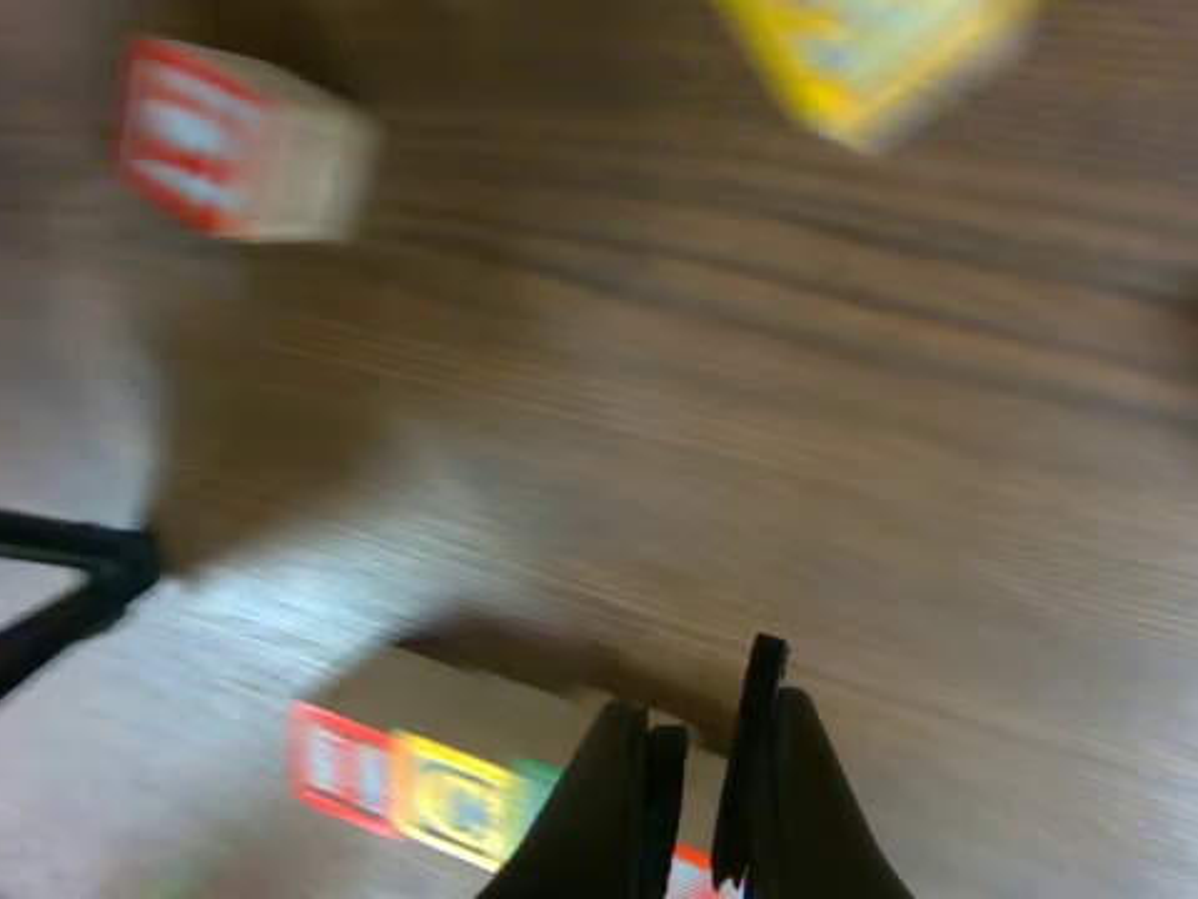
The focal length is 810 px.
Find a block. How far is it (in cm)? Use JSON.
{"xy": [245, 153], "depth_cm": 16.1}
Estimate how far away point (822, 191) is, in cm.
14.9
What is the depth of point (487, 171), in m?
0.171
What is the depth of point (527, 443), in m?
0.185
